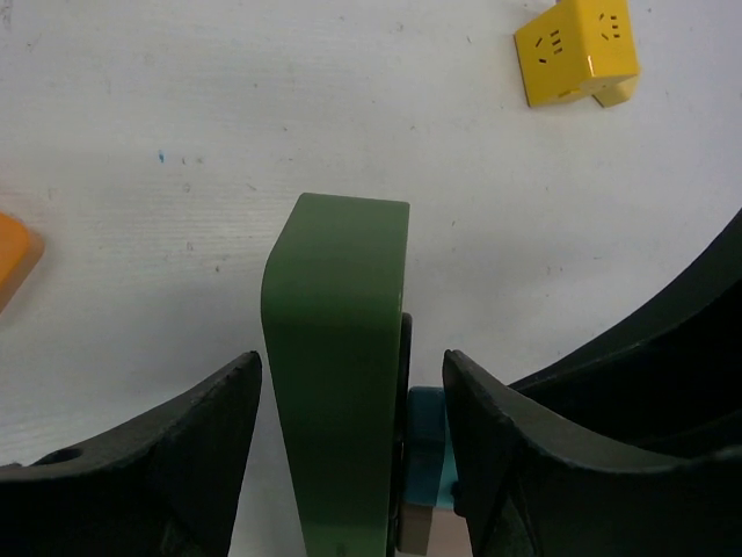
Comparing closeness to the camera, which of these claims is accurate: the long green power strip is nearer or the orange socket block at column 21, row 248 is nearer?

the long green power strip is nearer

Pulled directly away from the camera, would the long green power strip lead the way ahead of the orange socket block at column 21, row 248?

no

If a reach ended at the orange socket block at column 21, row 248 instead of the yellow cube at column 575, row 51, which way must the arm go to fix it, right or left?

right

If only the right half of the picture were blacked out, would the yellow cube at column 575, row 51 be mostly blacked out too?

yes

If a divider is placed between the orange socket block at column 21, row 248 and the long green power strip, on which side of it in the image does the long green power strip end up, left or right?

right

